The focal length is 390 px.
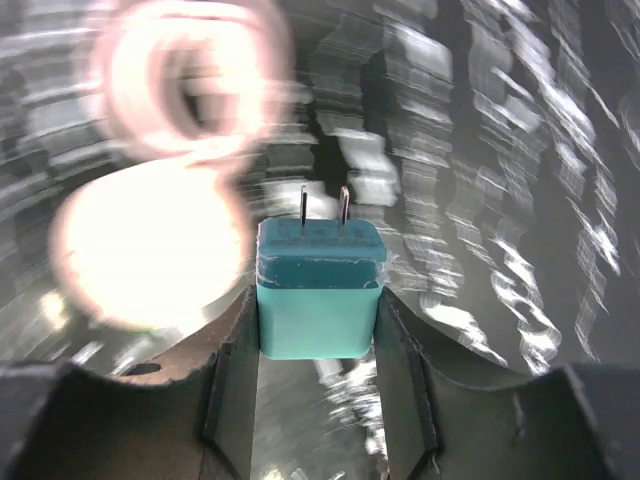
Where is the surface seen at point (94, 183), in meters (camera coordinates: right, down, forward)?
(-0.147, -0.039, 0.249)

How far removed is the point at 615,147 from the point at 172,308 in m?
0.336

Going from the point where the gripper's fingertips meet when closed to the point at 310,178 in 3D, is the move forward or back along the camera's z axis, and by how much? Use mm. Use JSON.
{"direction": "forward", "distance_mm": 130}

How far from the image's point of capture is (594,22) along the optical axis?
0.265m

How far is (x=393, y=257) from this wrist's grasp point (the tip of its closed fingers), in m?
0.154

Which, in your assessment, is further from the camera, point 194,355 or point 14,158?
point 14,158

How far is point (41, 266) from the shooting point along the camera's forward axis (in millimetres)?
285

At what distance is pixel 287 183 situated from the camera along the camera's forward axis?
0.279 metres

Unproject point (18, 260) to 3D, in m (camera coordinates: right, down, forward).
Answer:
(-0.224, 0.012, 0.283)

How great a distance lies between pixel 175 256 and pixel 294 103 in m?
0.131

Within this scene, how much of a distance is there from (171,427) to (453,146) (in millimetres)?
267

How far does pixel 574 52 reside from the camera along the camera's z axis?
0.880ft

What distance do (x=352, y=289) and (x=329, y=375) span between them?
0.684ft

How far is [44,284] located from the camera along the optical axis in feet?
0.943

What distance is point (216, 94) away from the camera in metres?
0.265

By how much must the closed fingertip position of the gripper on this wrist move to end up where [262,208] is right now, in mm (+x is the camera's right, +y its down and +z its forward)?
(-42, -45, 133)

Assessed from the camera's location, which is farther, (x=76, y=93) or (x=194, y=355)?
(x=76, y=93)

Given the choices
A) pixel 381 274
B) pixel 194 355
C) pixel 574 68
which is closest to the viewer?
pixel 194 355

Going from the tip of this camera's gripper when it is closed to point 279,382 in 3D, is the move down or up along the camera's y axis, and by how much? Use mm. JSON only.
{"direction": "down", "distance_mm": 90}

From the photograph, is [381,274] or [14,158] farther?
[14,158]

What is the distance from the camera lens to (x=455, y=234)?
0.955ft

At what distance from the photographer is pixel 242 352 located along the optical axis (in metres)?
0.101

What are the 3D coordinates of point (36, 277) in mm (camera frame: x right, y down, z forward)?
(-212, 25, 286)

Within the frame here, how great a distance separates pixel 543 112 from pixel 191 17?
249 millimetres

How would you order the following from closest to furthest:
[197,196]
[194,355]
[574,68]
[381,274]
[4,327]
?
[194,355] → [381,274] → [197,196] → [574,68] → [4,327]

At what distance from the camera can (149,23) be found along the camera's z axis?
25.2 cm

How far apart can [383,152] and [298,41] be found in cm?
9.4
